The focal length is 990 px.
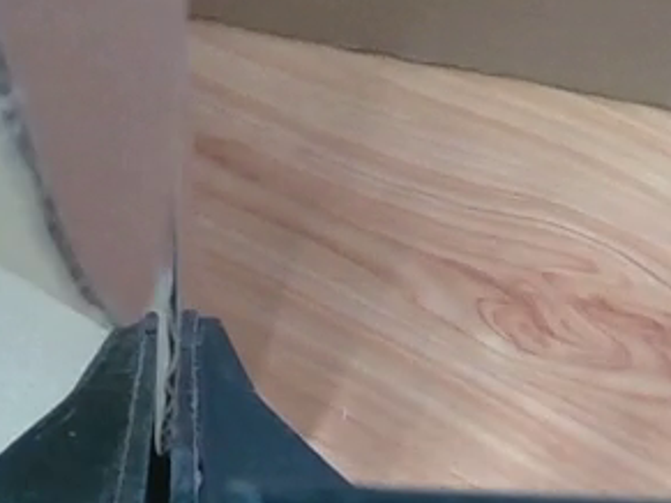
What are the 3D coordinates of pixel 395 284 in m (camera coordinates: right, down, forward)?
(0.017, 0.010, 0.321)

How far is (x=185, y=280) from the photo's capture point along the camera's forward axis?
0.322m

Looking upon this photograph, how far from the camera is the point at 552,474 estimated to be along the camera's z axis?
30.7 centimetres

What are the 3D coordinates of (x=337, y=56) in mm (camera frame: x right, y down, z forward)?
(0, -66, 340)

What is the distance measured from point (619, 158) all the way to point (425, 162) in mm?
59

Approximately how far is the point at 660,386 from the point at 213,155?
0.508ft

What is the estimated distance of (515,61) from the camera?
1.058 feet

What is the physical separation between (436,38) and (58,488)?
0.259m

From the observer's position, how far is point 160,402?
0.107m

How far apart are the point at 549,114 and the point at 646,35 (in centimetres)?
4.5

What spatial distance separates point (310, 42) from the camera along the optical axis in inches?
13.42

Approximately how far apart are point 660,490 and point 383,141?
0.132 meters

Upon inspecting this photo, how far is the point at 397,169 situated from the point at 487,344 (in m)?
0.063

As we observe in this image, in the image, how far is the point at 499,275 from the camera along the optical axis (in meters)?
0.321

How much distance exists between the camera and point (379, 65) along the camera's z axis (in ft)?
1.112

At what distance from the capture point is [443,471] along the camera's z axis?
12.09 inches

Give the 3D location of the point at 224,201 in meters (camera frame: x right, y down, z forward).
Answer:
(-0.038, -0.017, 0.329)

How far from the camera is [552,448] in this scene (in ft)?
1.012
